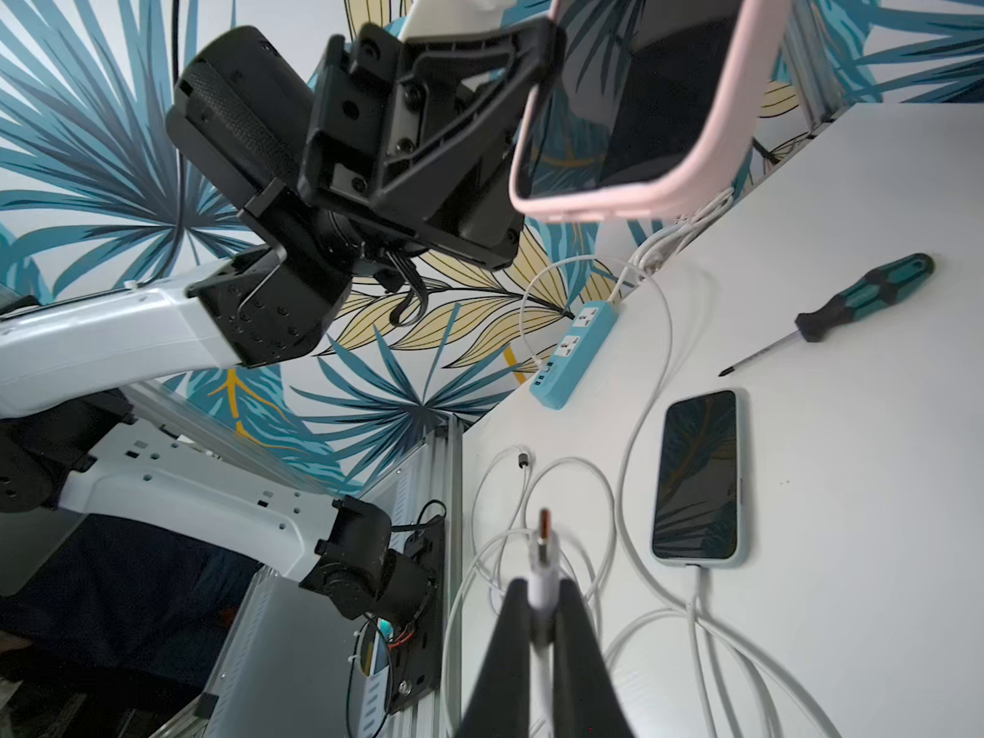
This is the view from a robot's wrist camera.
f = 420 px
| estimated width of the phone located at column 699, row 518 | 2.8 inches |
| the phone located at column 699, row 518 major axis length | 5.7 inches |
